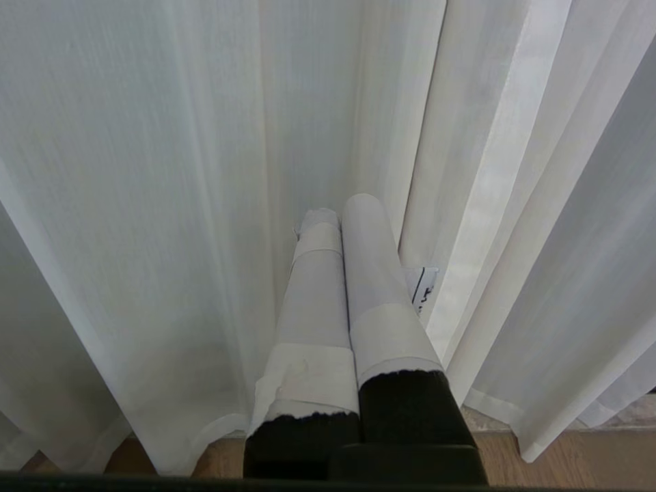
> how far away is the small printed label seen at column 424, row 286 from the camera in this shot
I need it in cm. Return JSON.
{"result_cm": 47.2}
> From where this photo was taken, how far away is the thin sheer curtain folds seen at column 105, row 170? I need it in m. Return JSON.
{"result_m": 0.428}
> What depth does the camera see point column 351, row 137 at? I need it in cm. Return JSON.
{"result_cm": 41.1}
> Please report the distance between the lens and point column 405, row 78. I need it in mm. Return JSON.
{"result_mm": 328}
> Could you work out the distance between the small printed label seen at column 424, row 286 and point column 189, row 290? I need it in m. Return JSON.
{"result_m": 0.323}
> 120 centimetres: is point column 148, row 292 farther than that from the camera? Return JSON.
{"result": false}
